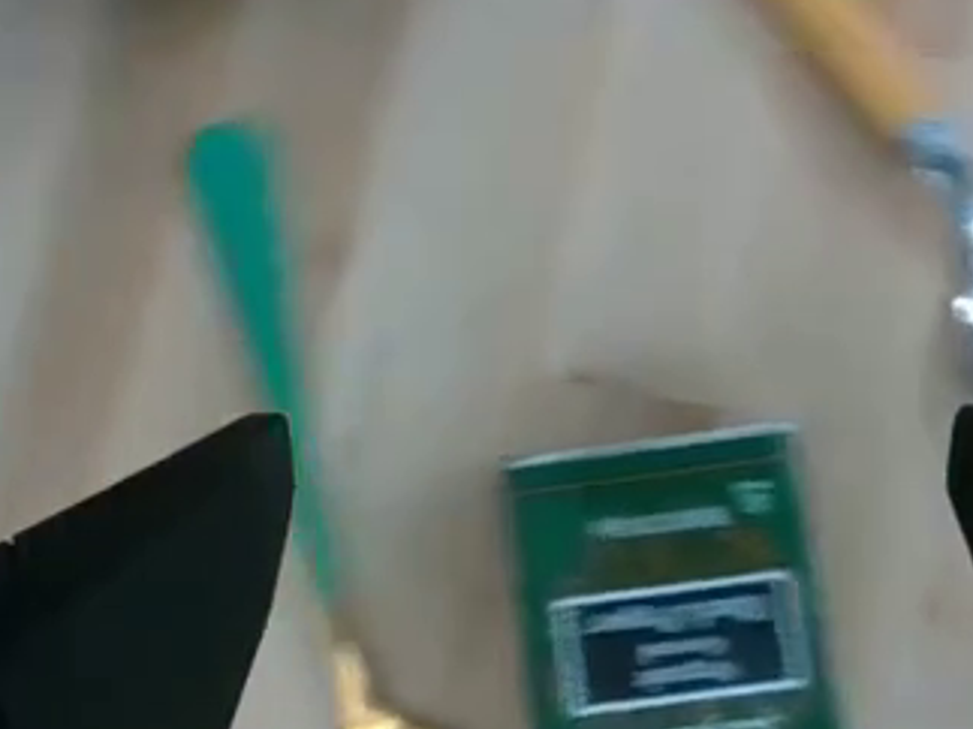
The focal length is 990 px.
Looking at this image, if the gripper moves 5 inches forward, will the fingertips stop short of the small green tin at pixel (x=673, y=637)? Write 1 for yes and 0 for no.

0

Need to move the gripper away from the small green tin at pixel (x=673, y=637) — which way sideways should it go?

left

